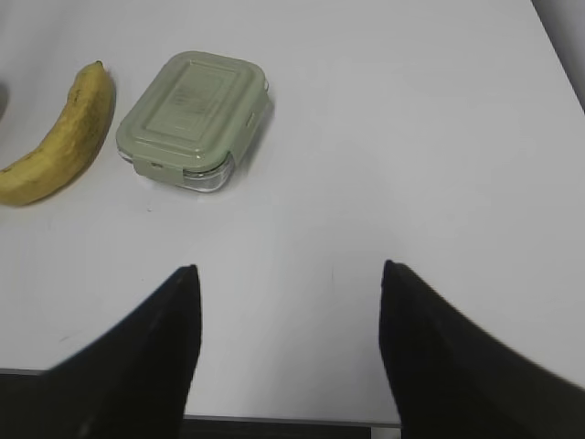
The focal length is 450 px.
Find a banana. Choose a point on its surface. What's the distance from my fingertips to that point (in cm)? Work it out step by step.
Where the fingertips would meet: at (290, 296), depth ≈ 12.1 cm
Banana: at (68, 150), depth ≈ 40.9 cm
Ahead = object depth - fingertip depth = 40.9 - 12.1 = 28.8 cm
Right of the fingertips ≈ -20.4 cm
Down from the fingertips ≈ -7.3 cm
Distance = sqrt(ahead^2 + right^2 + down^2) = sqrt(28.8^2 + (-20.4)^2 + (-7.3)^2) = 36.0 cm
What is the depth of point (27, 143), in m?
0.46
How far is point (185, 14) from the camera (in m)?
0.58
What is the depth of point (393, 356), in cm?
10.9
